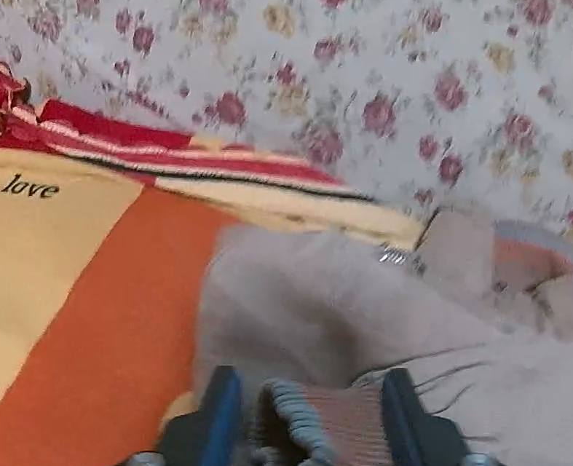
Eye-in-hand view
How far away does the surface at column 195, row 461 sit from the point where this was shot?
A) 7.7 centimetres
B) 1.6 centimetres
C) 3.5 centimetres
A

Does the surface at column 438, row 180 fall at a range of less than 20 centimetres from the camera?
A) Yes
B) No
B

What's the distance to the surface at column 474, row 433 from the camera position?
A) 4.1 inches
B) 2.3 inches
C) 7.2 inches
C

